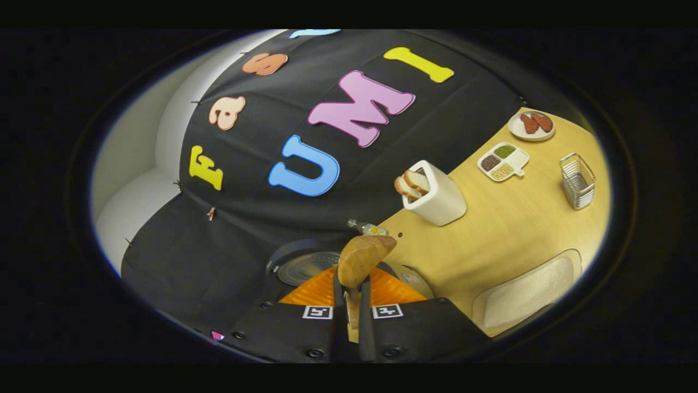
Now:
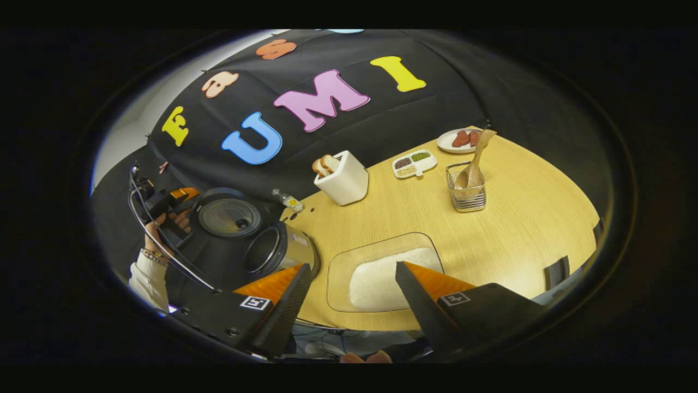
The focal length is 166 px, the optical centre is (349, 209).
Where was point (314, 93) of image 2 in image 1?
[349, 100]
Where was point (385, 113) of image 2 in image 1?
[437, 109]
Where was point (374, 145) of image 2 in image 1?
[441, 148]
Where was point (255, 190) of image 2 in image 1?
[324, 223]
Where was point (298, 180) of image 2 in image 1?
[369, 203]
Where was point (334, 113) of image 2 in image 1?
[385, 120]
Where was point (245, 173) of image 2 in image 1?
[308, 207]
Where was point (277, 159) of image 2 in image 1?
[339, 185]
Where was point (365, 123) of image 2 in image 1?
[424, 124]
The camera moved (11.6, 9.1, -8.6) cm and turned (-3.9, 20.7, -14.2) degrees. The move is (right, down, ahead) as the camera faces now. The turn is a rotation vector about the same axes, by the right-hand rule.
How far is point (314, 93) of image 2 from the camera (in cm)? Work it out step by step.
Same point in image 1: (349, 100)
Lens distortion: too large to triangulate
Depth ~ 52.4 cm
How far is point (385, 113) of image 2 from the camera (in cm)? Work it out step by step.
Same point in image 1: (437, 109)
Lens distortion: too large to triangulate
Depth ~ 62.0 cm
